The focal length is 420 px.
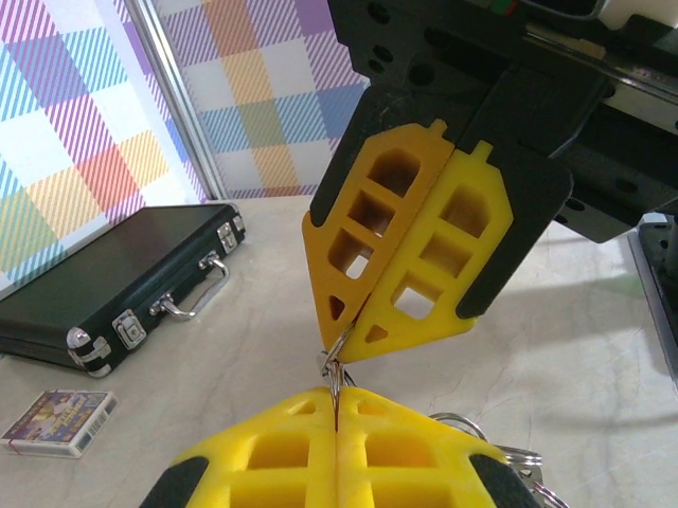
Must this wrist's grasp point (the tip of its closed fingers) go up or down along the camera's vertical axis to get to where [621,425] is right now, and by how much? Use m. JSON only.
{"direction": "down", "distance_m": 0.079}

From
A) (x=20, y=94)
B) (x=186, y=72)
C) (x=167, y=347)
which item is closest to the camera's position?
(x=167, y=347)

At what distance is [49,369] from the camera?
480 mm

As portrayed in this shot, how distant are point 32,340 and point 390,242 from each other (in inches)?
19.48

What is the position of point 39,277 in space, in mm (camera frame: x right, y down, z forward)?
(-390, 30, 547)

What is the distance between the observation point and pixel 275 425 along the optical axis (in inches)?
2.89

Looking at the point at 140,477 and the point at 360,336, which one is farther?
the point at 140,477

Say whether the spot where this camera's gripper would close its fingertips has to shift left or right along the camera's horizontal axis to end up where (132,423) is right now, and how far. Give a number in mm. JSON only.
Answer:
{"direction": "left", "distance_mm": 185}

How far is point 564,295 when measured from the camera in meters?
0.39

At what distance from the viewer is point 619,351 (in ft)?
1.07

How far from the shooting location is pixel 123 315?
1.481 ft

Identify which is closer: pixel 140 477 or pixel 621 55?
pixel 621 55

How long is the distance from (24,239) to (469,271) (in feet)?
2.24

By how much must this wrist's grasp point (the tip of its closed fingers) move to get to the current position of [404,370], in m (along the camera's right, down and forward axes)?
(0.061, 0.065, 0.268)

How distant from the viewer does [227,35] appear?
0.73 meters

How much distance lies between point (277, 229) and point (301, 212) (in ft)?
0.19

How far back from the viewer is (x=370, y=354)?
0.357 ft

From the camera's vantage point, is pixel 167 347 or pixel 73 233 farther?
pixel 73 233

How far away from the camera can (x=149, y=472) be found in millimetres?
331

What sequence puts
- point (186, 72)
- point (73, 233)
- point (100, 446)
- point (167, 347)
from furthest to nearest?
point (186, 72) > point (73, 233) > point (167, 347) > point (100, 446)

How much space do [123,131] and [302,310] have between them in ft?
1.69

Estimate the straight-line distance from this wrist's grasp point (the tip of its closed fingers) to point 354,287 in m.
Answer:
0.03

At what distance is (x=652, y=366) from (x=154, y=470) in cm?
39.4

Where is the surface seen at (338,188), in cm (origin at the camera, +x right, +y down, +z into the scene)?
(0.1, -1.7, 10.7)

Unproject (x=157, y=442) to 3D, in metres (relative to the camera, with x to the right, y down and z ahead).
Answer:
(-0.151, 0.161, 0.355)

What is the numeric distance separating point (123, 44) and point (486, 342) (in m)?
0.77

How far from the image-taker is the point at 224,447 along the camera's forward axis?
6.7 centimetres
